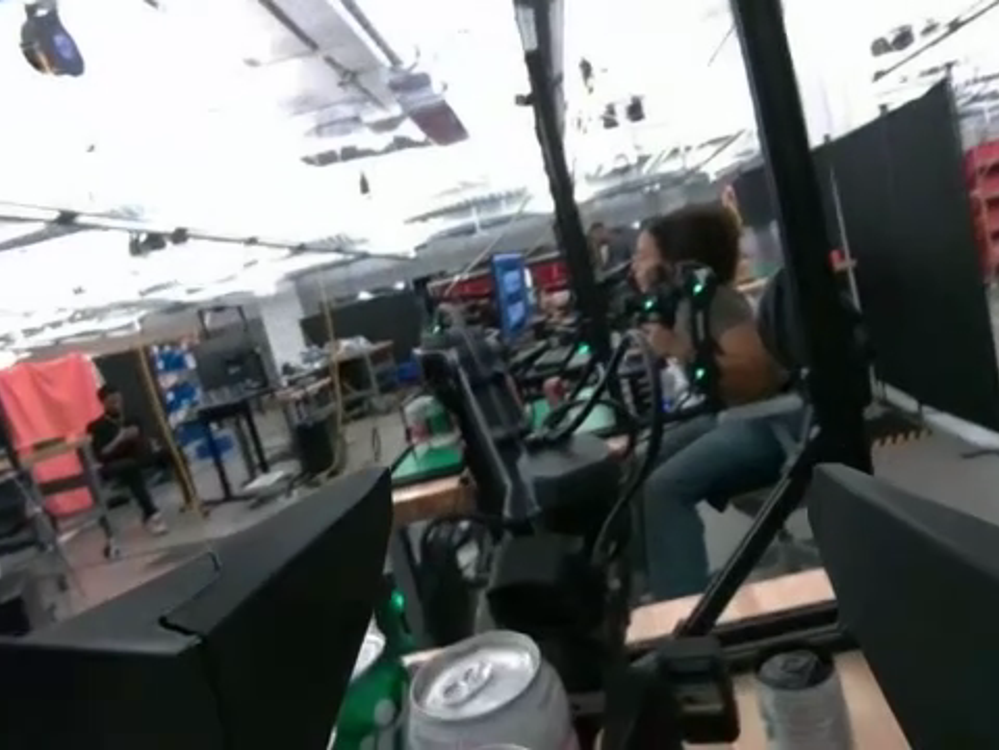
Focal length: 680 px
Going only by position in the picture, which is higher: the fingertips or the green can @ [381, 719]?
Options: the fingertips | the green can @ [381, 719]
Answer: the fingertips
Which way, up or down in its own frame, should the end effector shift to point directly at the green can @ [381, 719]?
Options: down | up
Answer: down
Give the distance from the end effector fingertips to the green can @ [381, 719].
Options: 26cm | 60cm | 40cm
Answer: 26cm
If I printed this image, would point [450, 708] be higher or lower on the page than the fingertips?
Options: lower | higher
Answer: lower
